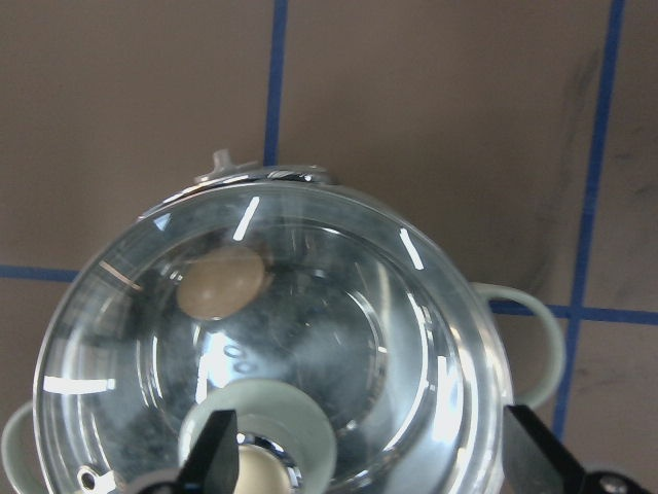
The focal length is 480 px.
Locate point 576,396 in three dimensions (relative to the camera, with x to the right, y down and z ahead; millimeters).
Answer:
(185, 117, 363)

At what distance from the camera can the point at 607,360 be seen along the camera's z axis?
36.0cm

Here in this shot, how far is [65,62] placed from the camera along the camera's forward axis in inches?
13.84

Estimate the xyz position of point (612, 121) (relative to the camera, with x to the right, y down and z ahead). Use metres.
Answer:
(0.199, -0.088, 0.340)

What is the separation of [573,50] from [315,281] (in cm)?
24.4

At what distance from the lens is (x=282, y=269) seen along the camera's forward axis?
295 mm

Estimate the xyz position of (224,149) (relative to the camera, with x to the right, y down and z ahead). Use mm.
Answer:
(-82, -70, 354)

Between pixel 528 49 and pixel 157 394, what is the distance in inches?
13.28

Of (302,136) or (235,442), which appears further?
(302,136)

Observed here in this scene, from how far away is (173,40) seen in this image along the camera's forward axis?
0.346 m

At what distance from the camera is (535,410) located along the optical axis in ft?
1.199

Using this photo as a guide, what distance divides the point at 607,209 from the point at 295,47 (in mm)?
256

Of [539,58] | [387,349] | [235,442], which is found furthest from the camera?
[539,58]

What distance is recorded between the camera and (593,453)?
14.49 inches

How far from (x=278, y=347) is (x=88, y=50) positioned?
0.258 m

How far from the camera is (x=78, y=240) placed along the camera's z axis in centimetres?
36.7

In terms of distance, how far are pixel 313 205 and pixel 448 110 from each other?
161mm

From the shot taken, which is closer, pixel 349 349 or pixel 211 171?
pixel 349 349

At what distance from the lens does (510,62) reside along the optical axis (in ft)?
1.110

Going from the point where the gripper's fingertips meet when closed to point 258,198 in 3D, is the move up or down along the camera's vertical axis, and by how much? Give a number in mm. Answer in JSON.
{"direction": "up", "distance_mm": 83}

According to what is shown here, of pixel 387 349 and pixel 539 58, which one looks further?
pixel 539 58

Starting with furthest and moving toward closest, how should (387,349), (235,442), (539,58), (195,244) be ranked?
(539,58), (387,349), (195,244), (235,442)

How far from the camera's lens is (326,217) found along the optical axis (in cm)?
24.4

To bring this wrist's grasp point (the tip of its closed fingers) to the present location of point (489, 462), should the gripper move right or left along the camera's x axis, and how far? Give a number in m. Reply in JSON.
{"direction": "right", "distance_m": 0.069}

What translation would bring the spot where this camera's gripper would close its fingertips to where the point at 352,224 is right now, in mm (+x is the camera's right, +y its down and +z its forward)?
(-2, -70, 84)

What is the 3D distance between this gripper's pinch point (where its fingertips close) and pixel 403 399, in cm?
14.9

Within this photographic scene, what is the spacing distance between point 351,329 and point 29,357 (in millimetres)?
267
